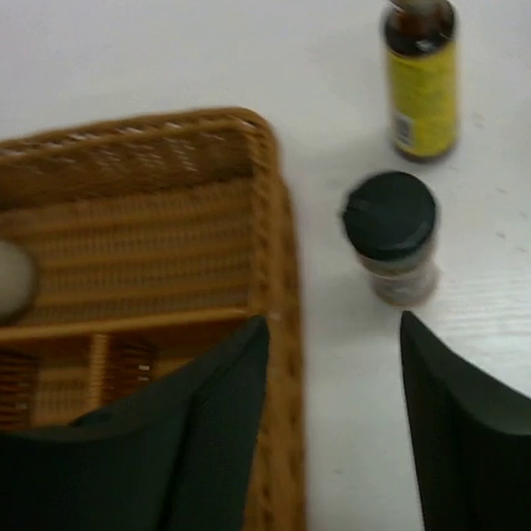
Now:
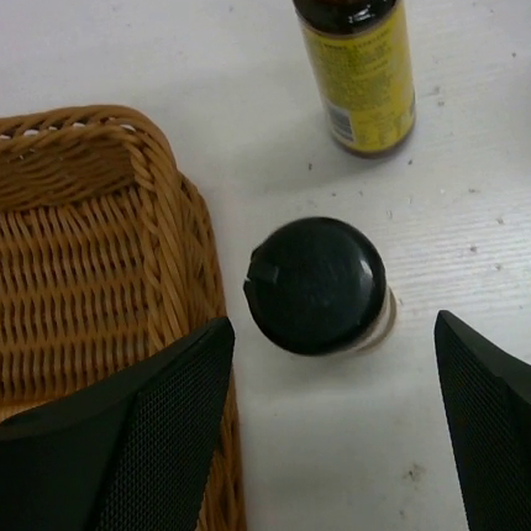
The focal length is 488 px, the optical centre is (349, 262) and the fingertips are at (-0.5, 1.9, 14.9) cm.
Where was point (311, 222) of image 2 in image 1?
[390, 175]
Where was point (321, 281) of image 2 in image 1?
[395, 211]
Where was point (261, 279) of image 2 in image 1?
[354, 208]
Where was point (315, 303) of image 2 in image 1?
[390, 225]
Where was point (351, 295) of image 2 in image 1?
[415, 221]
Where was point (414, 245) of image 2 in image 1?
[453, 229]
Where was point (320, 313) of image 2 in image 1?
[393, 231]
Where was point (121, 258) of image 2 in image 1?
[225, 229]
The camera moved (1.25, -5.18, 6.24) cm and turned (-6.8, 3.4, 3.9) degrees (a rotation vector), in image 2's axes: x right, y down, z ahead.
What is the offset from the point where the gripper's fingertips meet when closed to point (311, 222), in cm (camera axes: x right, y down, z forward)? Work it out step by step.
In image 1: (390, 175)
Lens distortion: small
Without the rotation = (390, 175) rotated by (6.8, -3.4, -3.9) degrees = (354, 112)
Shift in y = 112 - 222 = -110 px
Pixels from centre = 112 - 262 = -150 px
Depth = (focal length × move down - pixels from centre × move ahead) / shift = (488 × (-5.18) - (-150) × 6.24) / (-110) = (-2527.84 - (-936)) / (-110) = -1591.84 / (-110) = 14.5 cm
Right of the camera = (x - centre x) × depth / focal length = (311 - 349) × 14.5 / 488 = -1.1 cm
Down from the camera = (y - centre y) × depth / focal length = (222 - 262) × 14.5 / 488 = -1.2 cm
From the fingertips = (right, down, depth) - fingertips = (-1.1, -1.2, 14.5) - (-0.5, 1.9, 14.9) = (-0.6, -3.1, -0.4) cm
Between the fingers? no
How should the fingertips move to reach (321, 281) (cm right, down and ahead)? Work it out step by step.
In image 1: (395, 211)
Lens distortion: small
Without the rotation = (395, 211) rotated by (6.8, -3.4, -3.9) degrees = (361, 150)
Shift in y = 150 - 281 = -131 px
Pixels from centre = 150 - 262 = -112 px
Depth = (focal length × move down - pixels from centre × move ahead) / shift = (488 × (-5.18) - (-112) × 6.24) / (-131) = (-2527.84 - (-698.88)) / (-131) = -1828.96 / (-131) = 14.0 cm
Right of the camera = (x - centre x) × depth / focal length = (321 - 349) × 14.0 / 488 = -0.8 cm
Down from the camera = (y - centre y) × depth / focal length = (281 - 262) × 14.0 / 488 = 0.5 cm
From the fingertips = (right, down, depth) - fingertips = (-0.8, 0.5, 14.0) - (-0.5, 1.9, 14.9) = (-0.3, -1.4, -0.9) cm
Between the fingers? maybe
